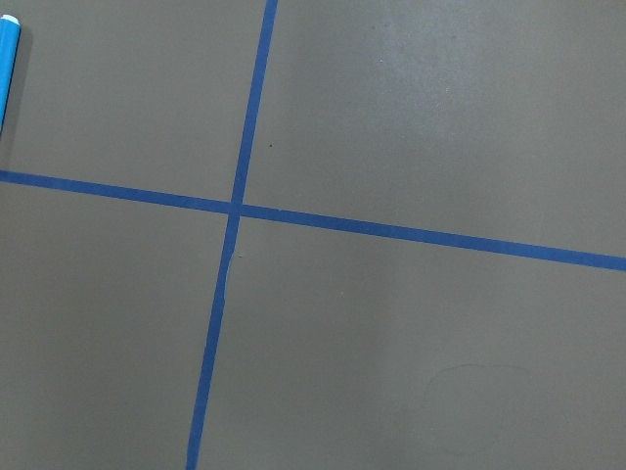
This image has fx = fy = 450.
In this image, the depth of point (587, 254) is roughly 347 mm.
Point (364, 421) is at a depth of 354 mm.
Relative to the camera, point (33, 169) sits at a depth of 399 mm.
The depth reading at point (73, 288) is 387 mm.
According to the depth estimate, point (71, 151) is 397 mm from the camera.
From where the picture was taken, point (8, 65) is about 401 mm away.
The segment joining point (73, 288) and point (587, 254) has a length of 420 mm.
